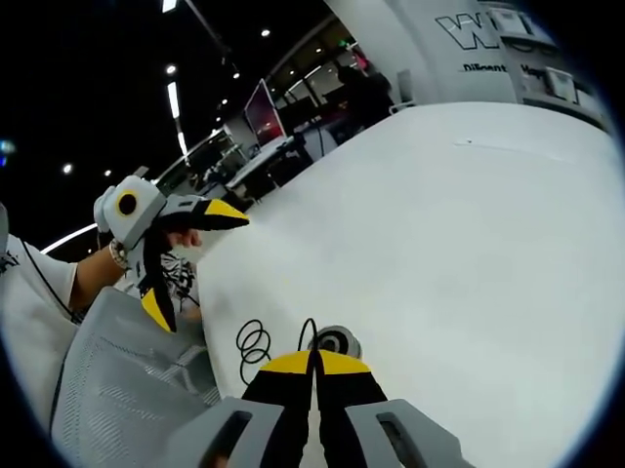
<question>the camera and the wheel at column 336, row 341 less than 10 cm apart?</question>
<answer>No</answer>
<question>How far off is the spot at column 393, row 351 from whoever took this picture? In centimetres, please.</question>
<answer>Around 13.7 cm.</answer>
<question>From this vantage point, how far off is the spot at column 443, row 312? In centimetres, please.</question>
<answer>Somewhere near 13.6 cm.</answer>
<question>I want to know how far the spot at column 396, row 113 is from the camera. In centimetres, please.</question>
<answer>It's roughly 78.2 cm from the lens.</answer>
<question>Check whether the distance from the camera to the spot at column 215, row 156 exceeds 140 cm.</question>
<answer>Yes</answer>
